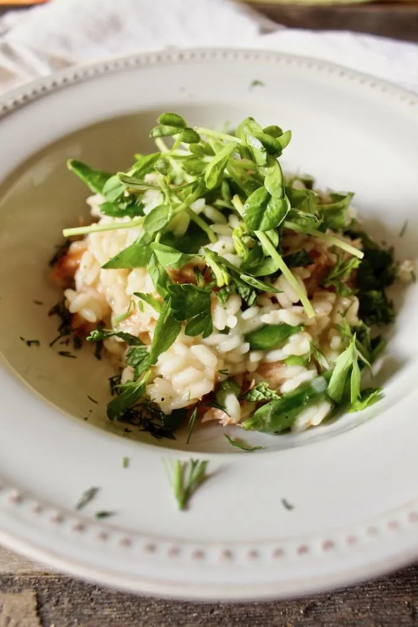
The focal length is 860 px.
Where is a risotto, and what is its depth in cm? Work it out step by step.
Pixel: (226, 284)
Edge pixels: (71, 168), (379, 389)
Apparent size = √((379 − 71)² + (389 − 168)²) = 379 px
True size ≈ 14.7 cm
Distance from the camera = focal length × true size / apparent size = 860 × 14.7 / 379 = 33.4 cm
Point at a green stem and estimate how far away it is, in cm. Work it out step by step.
Pixel: (280, 263)
Edge pixels: (234, 197), (314, 317)
Apparent size = √((314 − 234)² + (317 − 197)²) = 144 px
True size ≈ 5.4 cm
Distance from the camera = focal length × true size / apparent size = 860 × 5.4 / 144 = 32.2 cm
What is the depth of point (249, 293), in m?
0.33
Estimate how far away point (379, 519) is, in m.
0.26
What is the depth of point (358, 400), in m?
0.32
